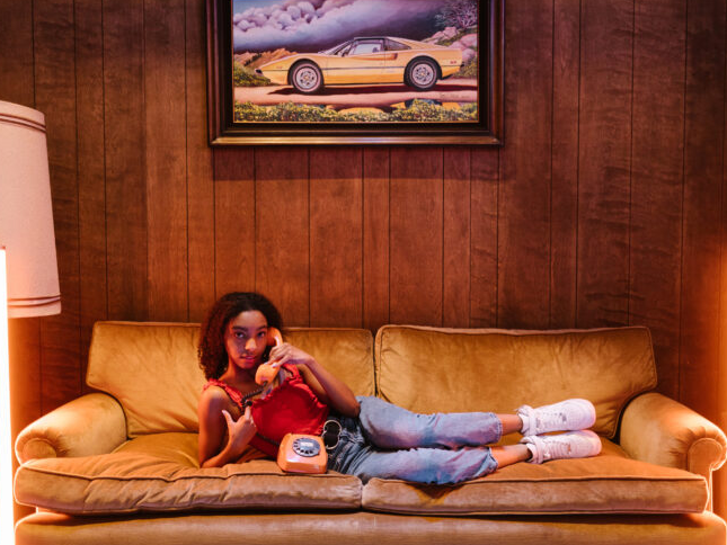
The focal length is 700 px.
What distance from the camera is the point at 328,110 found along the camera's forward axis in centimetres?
308

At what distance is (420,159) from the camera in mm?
3112

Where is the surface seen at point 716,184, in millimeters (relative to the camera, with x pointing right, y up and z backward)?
(1559, 389, -3092)

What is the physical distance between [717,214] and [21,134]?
2.83 metres

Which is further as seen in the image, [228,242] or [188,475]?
[228,242]

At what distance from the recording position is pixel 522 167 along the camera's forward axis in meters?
3.11

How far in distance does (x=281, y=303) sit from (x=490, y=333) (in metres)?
0.94

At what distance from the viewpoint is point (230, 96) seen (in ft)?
10.1

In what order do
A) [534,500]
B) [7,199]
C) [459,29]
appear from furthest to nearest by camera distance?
1. [459,29]
2. [7,199]
3. [534,500]

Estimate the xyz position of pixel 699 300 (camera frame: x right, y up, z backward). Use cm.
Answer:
(150, -12, -310)

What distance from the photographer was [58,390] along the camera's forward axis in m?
3.10

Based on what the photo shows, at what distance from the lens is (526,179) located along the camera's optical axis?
10.2 ft

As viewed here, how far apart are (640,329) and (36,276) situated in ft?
7.57

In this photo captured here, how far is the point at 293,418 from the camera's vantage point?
2308mm

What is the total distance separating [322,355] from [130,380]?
753 millimetres

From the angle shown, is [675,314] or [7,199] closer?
[7,199]

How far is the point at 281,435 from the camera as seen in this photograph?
2298 mm

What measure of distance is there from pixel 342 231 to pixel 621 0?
5.19 feet

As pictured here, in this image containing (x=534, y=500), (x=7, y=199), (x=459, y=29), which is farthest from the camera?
(x=459, y=29)

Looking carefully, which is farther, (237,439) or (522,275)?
(522,275)

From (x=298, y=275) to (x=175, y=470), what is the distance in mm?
1179

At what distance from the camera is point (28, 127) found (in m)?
2.50

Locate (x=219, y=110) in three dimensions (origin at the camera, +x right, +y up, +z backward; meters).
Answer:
(-0.62, 0.69, -3.06)
